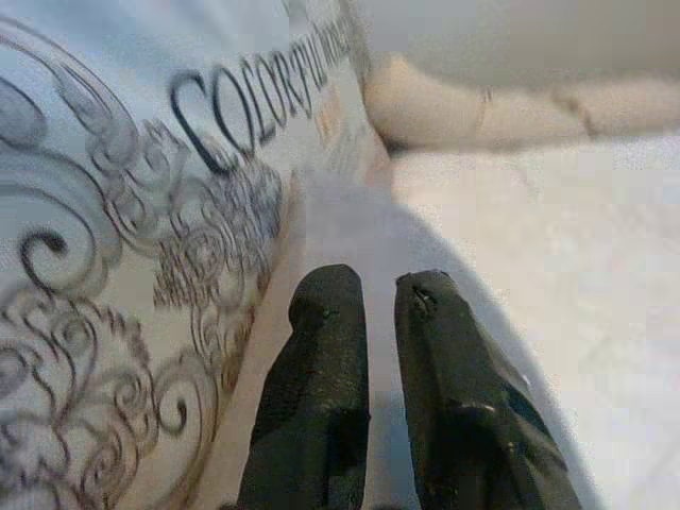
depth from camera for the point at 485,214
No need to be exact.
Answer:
701 mm
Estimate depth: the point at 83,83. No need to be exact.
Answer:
159 mm
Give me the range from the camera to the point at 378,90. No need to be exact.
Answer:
884 mm
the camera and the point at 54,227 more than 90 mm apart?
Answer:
yes
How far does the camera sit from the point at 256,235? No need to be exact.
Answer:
265 mm
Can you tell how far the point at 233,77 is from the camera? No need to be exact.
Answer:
283 mm
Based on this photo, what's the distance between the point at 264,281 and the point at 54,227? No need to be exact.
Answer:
136 mm
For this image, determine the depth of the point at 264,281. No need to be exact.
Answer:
263 mm
